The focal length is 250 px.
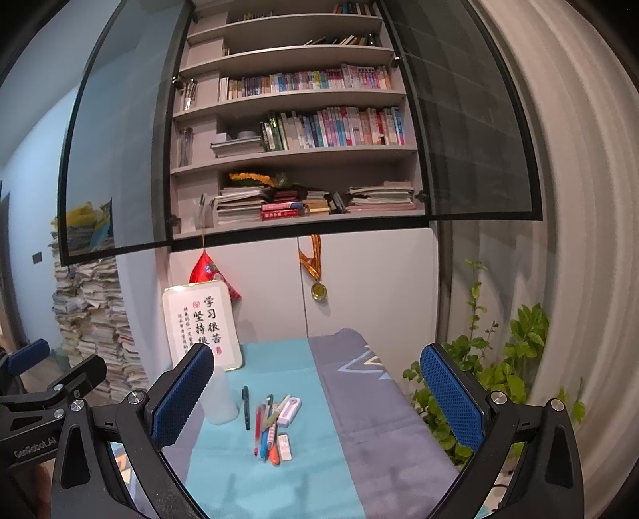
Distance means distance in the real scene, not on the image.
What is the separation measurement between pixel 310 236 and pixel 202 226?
1.385 ft

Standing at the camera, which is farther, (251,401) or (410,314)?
(410,314)

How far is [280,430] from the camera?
1.212 feet

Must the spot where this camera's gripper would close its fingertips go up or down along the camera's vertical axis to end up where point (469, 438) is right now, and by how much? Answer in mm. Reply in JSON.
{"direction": "down", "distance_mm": 20}

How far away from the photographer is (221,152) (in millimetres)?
841

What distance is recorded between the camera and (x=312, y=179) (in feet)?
3.514

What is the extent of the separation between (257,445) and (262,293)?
0.606 metres

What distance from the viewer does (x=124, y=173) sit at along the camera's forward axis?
2.302ft

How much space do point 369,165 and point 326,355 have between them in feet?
2.875

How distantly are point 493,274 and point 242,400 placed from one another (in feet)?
2.640

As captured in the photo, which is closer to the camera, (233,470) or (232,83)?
(233,470)

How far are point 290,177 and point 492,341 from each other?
3.458 feet

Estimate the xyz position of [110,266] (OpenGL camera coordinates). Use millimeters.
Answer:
(-972, 27, -850)

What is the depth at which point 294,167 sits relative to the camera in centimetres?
103.7

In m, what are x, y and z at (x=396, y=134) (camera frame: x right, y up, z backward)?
(0.357, 0.625, -0.948)

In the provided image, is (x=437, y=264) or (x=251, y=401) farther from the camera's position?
(x=437, y=264)

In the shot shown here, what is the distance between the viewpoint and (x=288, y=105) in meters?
0.889

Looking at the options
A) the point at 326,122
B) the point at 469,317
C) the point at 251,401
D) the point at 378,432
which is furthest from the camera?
the point at 326,122

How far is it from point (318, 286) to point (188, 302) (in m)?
0.453

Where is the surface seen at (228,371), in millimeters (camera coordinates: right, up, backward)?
(-230, -256, -573)

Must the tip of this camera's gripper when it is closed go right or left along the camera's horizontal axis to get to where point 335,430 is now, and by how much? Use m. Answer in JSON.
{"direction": "right", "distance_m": 0.030}

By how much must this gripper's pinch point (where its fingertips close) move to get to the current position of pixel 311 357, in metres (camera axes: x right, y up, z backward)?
(-0.017, -0.193, -0.505)

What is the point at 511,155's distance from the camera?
1.456 ft

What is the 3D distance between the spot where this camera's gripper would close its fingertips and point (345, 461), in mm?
301

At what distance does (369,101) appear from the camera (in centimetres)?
88.3

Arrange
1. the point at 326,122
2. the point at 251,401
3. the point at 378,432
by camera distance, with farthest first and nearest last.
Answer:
the point at 326,122, the point at 251,401, the point at 378,432

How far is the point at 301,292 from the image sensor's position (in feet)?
2.938
